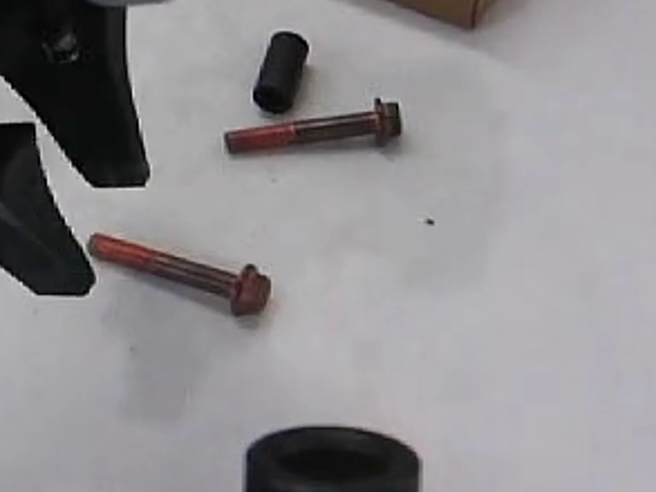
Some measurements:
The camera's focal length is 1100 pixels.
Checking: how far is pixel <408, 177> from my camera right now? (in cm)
45.3 cm
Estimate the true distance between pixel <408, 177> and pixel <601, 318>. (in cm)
9.7 cm
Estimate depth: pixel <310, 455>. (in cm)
10.8 cm
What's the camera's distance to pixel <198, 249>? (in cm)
43.3 cm
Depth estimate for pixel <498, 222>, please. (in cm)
44.2 cm
